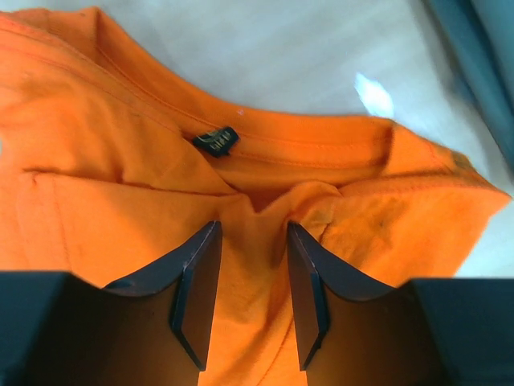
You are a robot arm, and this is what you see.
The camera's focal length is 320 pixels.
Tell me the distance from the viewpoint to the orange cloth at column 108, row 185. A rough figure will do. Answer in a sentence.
The camera sees the orange cloth at column 108, row 185 at a depth of 13 cm.
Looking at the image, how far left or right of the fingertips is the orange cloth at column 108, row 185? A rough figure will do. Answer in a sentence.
For the fingers to line up with the orange cloth at column 108, row 185, the hand should shift 6 cm to the left.
